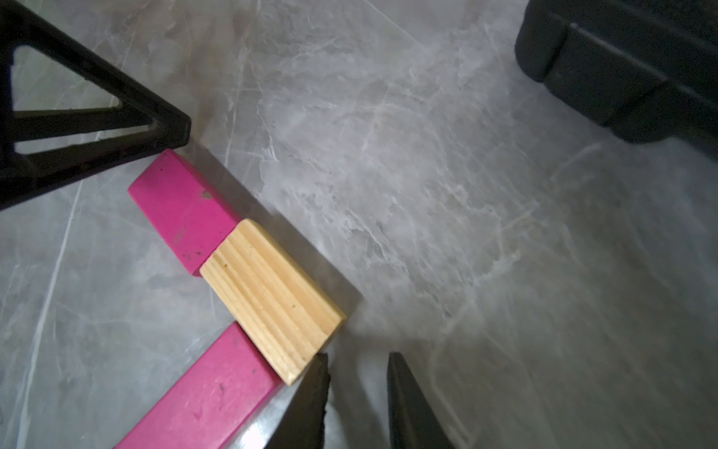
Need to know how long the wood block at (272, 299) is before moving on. Roughly 5.9 cm at its longest.
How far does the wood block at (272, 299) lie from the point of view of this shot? Looks like 10.0 cm.
